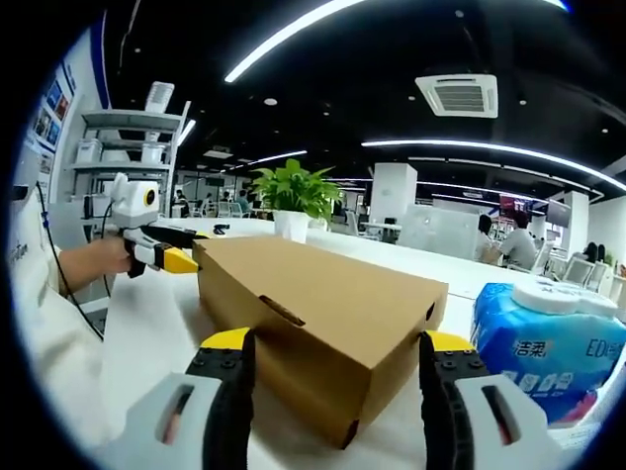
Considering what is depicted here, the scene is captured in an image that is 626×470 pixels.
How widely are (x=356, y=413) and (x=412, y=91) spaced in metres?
3.033

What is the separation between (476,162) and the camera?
3549 millimetres

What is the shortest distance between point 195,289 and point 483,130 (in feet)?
12.784

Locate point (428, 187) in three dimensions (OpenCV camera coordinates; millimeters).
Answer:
(3312, -1400, 5245)

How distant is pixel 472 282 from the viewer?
0.460 metres

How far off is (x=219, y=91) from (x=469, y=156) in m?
5.134

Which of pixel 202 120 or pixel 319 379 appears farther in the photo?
pixel 202 120

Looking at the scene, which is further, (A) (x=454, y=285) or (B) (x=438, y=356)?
(A) (x=454, y=285)

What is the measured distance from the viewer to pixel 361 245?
93.3 centimetres

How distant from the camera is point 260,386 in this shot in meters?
0.138

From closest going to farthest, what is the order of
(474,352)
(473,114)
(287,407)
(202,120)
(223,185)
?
(474,352), (287,407), (473,114), (202,120), (223,185)

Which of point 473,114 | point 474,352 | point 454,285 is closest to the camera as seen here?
point 474,352

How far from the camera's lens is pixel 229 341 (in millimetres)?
87

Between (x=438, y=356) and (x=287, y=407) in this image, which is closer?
(x=438, y=356)

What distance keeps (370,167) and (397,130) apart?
2.040 metres

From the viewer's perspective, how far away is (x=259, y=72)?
6.893ft

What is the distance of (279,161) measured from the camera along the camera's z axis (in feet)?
17.818

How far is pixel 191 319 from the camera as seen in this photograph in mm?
222

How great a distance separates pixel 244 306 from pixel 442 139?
413.1 centimetres

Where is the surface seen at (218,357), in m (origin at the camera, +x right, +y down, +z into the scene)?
(-0.043, 0.053, 0.073)

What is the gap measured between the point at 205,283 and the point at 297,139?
473.7cm

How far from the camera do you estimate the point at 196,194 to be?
5.177 metres

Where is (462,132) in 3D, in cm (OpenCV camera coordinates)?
(246.4, -177.4, 251.8)
